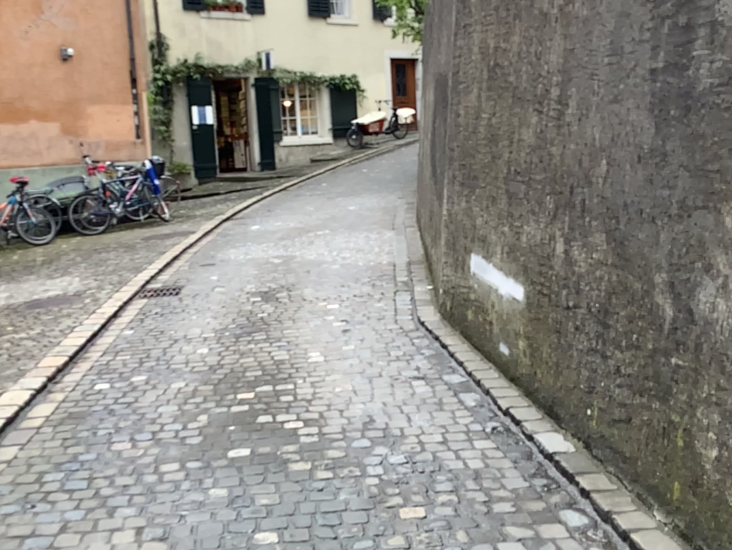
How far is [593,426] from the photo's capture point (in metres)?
3.61

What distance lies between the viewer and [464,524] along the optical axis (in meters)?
3.20

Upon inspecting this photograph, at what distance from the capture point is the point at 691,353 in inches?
114

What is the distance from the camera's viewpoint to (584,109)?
3.67 m

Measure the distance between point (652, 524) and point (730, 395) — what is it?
1.98 ft

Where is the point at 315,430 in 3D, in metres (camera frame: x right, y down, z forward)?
(-0.23, 0.71, 4.14)

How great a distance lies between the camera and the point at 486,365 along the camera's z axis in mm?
4891

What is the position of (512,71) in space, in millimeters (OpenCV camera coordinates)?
(736, -1026, 4541)

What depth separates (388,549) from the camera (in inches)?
119

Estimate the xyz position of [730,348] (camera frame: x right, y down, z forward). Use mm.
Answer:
(1057, 213, 2688)

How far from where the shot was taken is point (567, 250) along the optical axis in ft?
12.6

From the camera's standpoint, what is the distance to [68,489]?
3557mm

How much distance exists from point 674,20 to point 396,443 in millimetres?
2045

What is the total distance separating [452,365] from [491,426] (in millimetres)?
903

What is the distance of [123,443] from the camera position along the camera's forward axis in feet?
13.3
